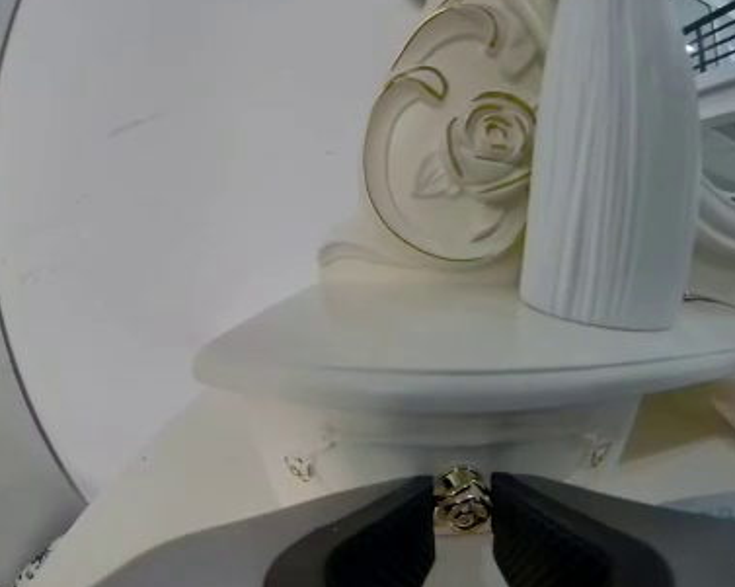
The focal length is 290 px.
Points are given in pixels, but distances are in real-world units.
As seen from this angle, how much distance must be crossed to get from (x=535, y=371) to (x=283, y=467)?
108 millimetres

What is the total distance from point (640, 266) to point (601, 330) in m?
0.033

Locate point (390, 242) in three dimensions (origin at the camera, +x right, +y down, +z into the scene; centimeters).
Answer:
(1.5, -3.4, 19.7)

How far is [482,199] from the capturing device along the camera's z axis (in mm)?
180

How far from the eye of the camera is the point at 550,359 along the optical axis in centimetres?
7.5

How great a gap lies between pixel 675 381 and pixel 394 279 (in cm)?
16.9

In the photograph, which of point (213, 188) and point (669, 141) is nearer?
point (669, 141)

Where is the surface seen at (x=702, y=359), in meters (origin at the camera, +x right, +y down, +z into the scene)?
(0.124, 0.021, 0.062)

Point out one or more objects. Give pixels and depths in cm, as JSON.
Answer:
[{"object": "drawer", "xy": [408, 449], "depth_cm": 9.4}]

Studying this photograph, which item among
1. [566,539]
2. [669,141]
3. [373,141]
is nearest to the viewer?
[566,539]

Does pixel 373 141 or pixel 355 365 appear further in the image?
pixel 373 141

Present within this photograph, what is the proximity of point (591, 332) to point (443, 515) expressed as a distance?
96mm

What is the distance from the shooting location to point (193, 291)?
0.252m

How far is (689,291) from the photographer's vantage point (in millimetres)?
154

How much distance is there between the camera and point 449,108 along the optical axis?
17.6cm

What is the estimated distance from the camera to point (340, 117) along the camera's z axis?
0.632ft

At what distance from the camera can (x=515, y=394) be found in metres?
0.067

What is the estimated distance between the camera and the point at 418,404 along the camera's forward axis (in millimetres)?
73
